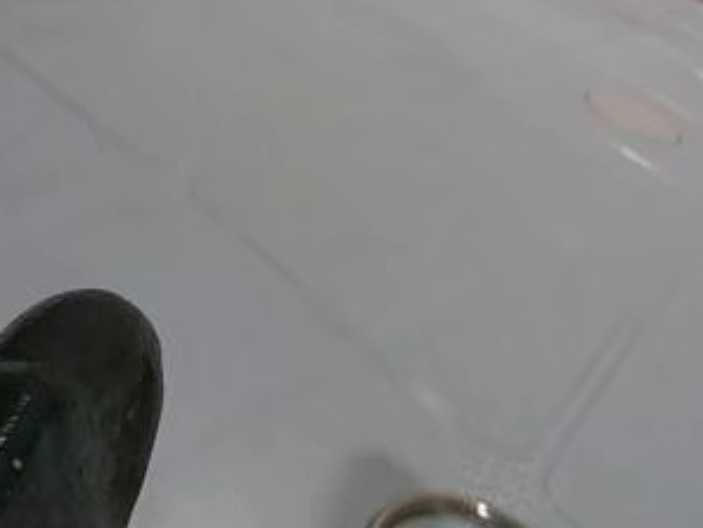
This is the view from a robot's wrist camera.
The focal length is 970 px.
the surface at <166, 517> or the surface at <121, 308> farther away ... surface at <166, 517>
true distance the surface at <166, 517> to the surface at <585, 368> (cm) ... 12.1
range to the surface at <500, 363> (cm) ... 22.5
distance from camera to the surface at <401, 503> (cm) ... 17.3
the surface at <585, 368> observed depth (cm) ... 23.6
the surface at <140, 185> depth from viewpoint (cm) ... 23.7
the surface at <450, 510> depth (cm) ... 17.8
